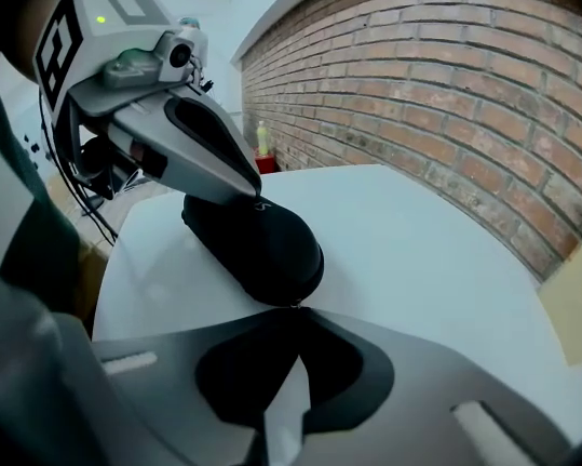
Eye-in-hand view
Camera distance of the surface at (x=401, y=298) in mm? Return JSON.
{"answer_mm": 131}
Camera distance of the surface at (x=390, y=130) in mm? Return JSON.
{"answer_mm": 369}
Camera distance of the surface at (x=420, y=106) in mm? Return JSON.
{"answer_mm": 268}
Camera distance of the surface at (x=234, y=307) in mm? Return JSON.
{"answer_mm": 122}
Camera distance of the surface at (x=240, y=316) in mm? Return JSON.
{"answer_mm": 118}
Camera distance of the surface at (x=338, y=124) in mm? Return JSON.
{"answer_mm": 539}
